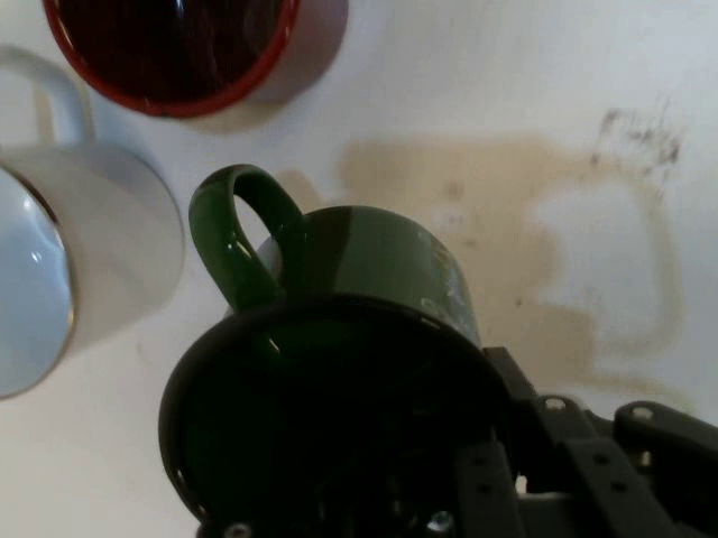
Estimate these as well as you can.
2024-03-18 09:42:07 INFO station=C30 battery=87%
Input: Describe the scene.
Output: A black gripper is at a green mug in the foreground, with a red-rimmed mug and a white mug nearby. They are on a white surface with brownish stains and some dark marks.
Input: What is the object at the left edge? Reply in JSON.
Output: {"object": "white mug"}
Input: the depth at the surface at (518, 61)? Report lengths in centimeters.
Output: 29.6
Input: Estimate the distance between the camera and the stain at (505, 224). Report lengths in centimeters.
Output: 31.3
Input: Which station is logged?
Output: Station C30
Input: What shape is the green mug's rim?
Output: The green mug's rim is round.
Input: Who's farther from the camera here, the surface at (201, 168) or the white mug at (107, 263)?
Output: surface at (201, 168)
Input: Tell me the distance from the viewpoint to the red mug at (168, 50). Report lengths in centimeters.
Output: 31.1
